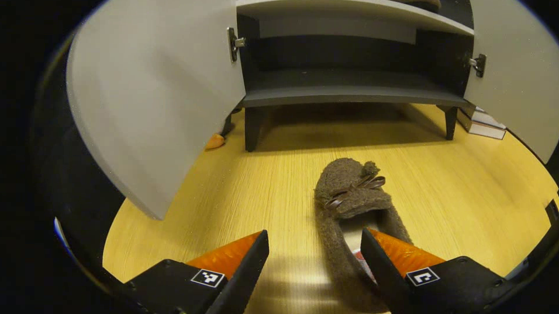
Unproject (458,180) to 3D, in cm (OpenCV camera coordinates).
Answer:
(32.8, 5.4, 22.7)

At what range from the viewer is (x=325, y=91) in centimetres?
30.3

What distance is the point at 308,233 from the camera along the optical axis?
235 mm

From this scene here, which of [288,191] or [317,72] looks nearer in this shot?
[288,191]

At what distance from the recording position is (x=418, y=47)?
35.1cm

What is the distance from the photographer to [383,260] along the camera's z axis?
88 mm

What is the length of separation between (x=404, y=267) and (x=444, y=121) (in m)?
0.535

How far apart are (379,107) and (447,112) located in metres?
0.215

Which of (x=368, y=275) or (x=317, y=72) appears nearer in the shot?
(x=368, y=275)

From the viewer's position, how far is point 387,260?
86mm

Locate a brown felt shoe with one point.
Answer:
[350,215]

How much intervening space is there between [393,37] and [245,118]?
50.8 centimetres

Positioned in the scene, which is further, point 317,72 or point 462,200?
point 317,72

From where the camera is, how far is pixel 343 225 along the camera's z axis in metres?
0.223

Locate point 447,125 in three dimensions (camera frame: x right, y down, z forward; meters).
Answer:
(0.384, -0.083, 0.297)

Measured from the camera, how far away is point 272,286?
0.181 m

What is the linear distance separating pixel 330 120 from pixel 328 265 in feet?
1.230

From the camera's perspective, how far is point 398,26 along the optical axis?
33.9cm
